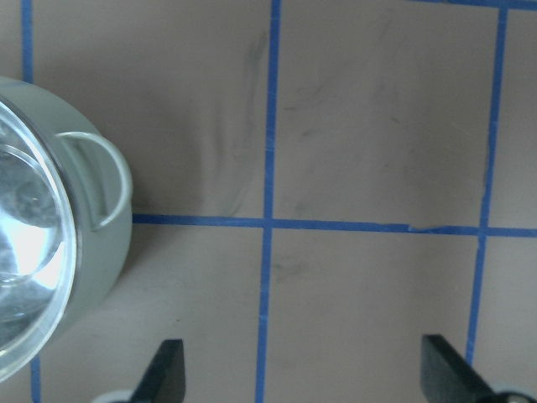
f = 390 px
### In which lateral direction, left or right, does the pot at pixel (65, 182) sit relative to the gripper?
Left.

### Should the gripper go up or down in the onboard camera view so it's aimed squarely at the pot at pixel (65, 182)?
Up.

### how much further does the gripper need to advance to be level with the pot at pixel (65, 182)
110 mm.

